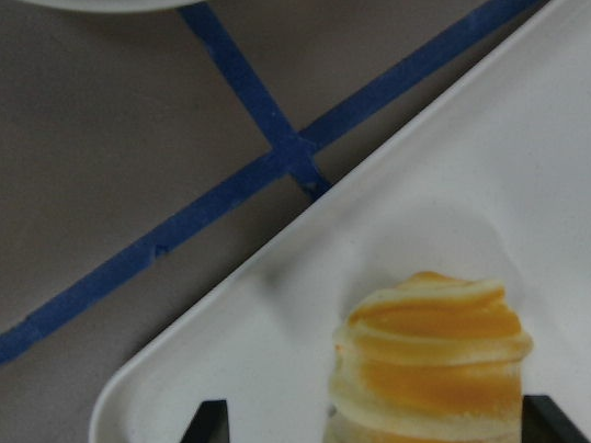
How far are the fingers' ends from the plate at (535, 178)? [inches] Answer in JSON.
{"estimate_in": 4}
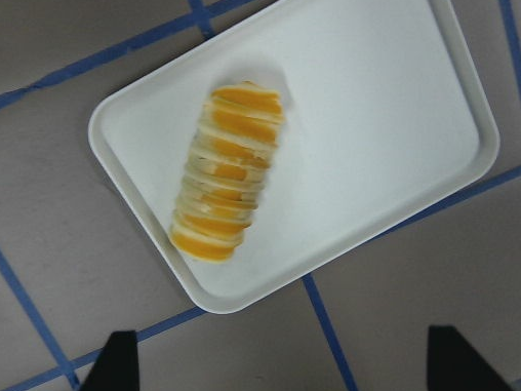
How far are the fingers' ends from the plate at (389, 130)? [inches] Answer in JSON.
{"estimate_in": 11}
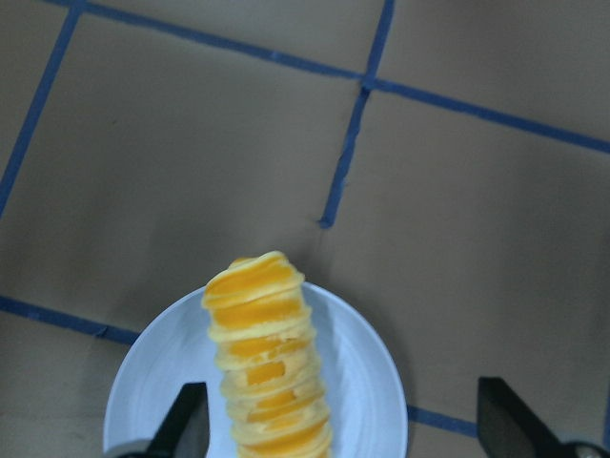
How far are the fingers' ends from the plate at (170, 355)? [inches] Answer in JSON.
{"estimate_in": 7}
